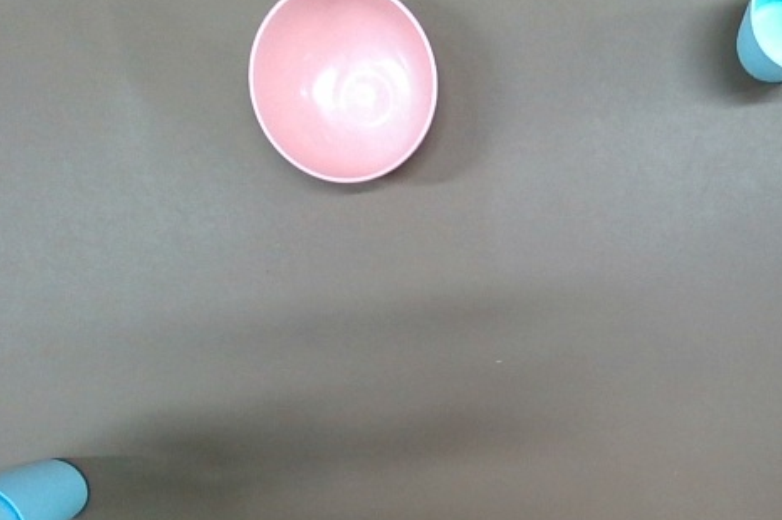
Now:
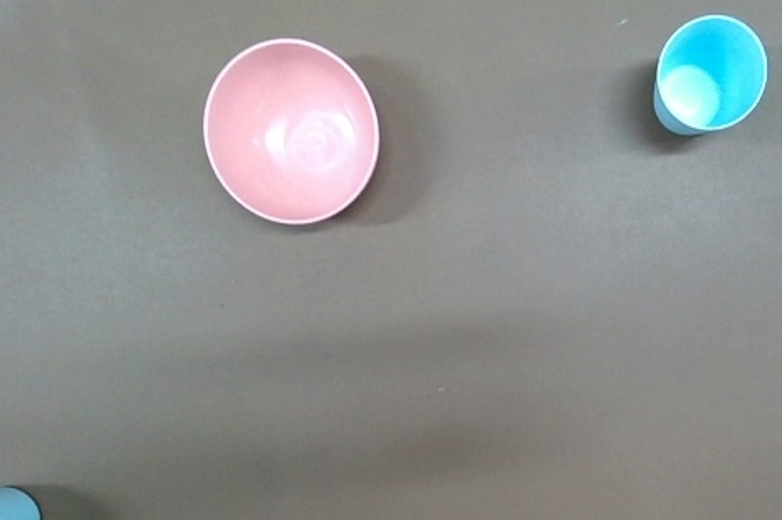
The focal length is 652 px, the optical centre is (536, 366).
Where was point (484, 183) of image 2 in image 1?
[548, 138]
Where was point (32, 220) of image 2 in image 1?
[72, 181]
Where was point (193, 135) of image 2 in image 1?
[238, 87]
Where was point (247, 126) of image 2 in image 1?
[294, 76]
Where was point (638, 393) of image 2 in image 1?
[711, 366]
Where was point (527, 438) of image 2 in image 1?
[590, 414]
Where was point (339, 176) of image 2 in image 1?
[393, 131]
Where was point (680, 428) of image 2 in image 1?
[755, 404]
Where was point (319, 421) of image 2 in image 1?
[370, 394]
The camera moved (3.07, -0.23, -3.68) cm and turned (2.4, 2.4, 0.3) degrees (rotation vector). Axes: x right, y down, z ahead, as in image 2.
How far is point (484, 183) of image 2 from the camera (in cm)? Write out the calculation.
Match in image 1: (548, 138)
Lens distortion: small
With the camera's turn undone = (548, 138) rotated by (-2.4, -2.4, -0.3) degrees = (520, 168)
Shift in x = 520 - 484 = 36 px
Pixels from centre = 520 - 536 = -16 px
Depth = (focal length · move right - pixels from centre · move ahead) / shift = (652 · 3.07 - (-16) · (-3.68)) / 36 = (2001.64 - 58.88) / 36 = 1942.76 / 36 = 54.0 cm
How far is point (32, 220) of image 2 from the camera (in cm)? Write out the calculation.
Match in image 1: (72, 181)
Lens distortion: small
With the camera's turn undone = (72, 181) rotated by (-2.4, -2.4, -0.3) degrees = (34, 207)
Shift in y = 207 - 220 = -13 px
Pixels from centre = 207 - 366 = -159 px
Depth = (focal length · move down - pixels from centre · move ahead) / shift = (652 · (-0.23) - (-159) · (-3.68)) / (-13) = (-149.96 - 585.12) / (-13) = -735.08 / (-13) = 56.5 cm
